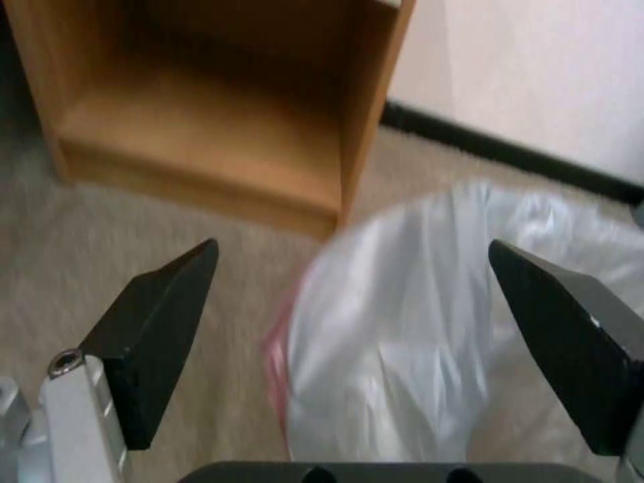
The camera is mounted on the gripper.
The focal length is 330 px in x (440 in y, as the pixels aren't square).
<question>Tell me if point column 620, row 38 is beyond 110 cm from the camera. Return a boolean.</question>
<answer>false</answer>
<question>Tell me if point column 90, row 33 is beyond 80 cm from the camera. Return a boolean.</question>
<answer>false</answer>
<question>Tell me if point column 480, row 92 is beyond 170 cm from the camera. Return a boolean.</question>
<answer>false</answer>
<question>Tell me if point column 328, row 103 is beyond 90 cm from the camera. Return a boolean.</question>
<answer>false</answer>
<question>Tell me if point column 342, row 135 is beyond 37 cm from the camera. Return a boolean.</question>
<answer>true</answer>
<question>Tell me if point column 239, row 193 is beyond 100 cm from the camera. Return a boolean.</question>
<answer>false</answer>
